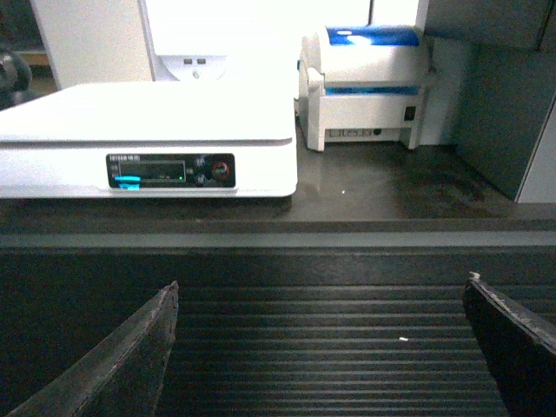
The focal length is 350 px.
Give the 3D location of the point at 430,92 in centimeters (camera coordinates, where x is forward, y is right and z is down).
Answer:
(50.4, 20.9, -17.9)

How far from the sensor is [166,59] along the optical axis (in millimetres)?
618

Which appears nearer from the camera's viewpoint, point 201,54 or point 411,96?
point 411,96

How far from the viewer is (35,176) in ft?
1.17

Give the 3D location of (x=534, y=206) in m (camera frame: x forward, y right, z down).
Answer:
(0.381, 0.271, -0.011)

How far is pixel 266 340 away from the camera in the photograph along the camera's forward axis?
0.44 m

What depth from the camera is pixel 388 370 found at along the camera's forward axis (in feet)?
1.52

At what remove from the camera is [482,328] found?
90mm

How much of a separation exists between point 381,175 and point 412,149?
0.12 metres

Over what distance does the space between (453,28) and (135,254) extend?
43.9cm

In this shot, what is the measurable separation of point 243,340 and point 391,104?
0.38 meters

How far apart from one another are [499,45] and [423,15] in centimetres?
23.6

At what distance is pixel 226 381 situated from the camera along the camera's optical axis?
47.1cm

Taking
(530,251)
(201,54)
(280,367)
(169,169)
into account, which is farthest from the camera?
(201,54)

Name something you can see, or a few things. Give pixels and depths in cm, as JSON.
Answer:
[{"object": "label printer", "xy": [369, 86], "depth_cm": 49.1}]

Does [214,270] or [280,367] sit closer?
[214,270]

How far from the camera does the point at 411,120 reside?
51.1 centimetres

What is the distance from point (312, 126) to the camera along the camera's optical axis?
525 mm
